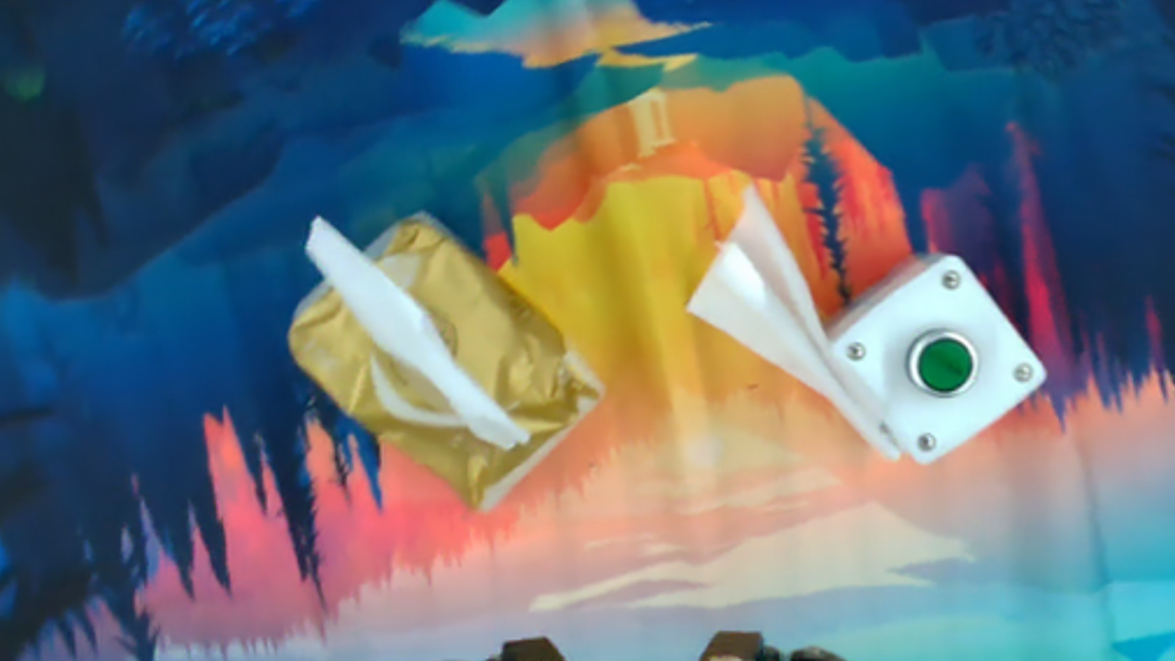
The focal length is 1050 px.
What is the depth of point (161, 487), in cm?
57.2
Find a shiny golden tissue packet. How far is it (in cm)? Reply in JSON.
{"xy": [510, 350], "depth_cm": 49.6}
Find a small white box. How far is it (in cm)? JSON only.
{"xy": [924, 333], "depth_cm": 46.7}
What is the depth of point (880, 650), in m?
0.567
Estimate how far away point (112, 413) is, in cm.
56.7
